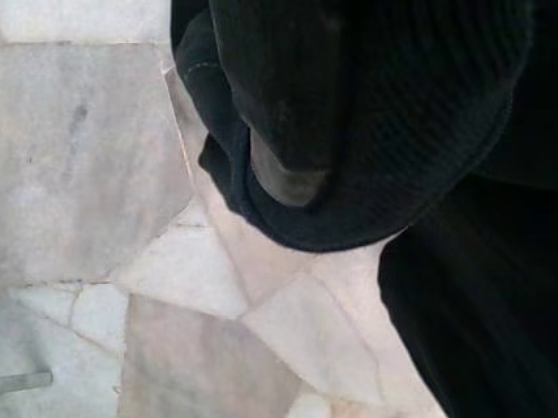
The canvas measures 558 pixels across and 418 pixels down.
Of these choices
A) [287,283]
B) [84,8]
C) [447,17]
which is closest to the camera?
[447,17]

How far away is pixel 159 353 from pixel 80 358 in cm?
12.6

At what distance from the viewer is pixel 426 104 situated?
3.03 inches

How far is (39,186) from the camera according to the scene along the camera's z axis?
2.355 ft

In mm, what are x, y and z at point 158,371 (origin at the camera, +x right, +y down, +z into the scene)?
(-188, 256, 824)

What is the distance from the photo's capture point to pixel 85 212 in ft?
2.40

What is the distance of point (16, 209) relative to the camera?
734 mm

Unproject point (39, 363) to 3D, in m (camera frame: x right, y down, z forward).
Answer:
(-0.374, 0.244, 0.835)

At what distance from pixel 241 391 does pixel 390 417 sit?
0.25 meters

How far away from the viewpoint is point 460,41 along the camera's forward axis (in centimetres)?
7.2

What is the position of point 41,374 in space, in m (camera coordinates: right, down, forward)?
(-0.364, 0.255, 0.817)

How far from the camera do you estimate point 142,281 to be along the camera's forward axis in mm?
768

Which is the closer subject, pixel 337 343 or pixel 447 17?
pixel 447 17

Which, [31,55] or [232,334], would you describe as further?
[232,334]

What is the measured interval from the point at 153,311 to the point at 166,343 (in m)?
0.06

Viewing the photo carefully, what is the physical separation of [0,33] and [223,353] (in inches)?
20.40

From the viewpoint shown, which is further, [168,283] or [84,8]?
[168,283]

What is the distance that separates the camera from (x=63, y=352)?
2.705 ft

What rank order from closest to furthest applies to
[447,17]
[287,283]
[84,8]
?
[447,17], [84,8], [287,283]

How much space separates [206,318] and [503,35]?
0.75 meters

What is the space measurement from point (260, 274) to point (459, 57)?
0.70 metres

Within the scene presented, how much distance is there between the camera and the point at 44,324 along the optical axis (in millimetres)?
808

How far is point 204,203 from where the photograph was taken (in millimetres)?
718
